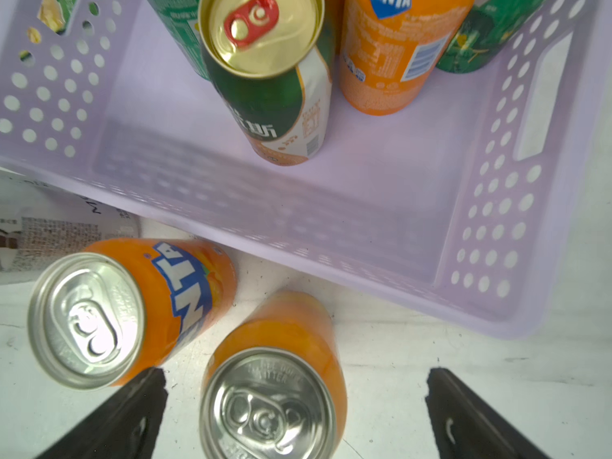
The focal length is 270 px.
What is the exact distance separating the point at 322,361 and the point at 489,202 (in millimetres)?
147

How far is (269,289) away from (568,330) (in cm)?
22.6

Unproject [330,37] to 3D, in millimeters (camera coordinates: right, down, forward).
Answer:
(11, -81, 123)

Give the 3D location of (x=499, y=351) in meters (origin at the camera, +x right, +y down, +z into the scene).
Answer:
(0.146, 0.086, 0.212)

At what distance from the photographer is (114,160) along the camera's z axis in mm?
236

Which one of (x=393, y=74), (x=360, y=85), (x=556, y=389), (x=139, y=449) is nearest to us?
(x=139, y=449)

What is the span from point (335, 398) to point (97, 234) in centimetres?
18.7

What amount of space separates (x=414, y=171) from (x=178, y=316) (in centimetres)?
19.3

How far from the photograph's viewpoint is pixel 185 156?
0.232 m

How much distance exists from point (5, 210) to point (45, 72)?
11.7cm

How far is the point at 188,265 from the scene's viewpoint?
149 mm

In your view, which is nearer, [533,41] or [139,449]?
[139,449]

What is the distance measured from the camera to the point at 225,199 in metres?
0.228

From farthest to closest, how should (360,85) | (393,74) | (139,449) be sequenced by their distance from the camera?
(360,85), (393,74), (139,449)

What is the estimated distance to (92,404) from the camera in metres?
0.226

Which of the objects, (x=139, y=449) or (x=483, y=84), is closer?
(x=139, y=449)

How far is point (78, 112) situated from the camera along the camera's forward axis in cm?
21.6

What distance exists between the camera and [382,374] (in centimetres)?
21.5

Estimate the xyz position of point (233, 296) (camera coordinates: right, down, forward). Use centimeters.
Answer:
(-5.8, 5.0, 21.6)

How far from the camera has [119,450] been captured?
7.2 centimetres

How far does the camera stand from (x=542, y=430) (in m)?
0.207

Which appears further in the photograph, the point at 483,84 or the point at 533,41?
the point at 483,84

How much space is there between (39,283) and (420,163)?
0.801ft
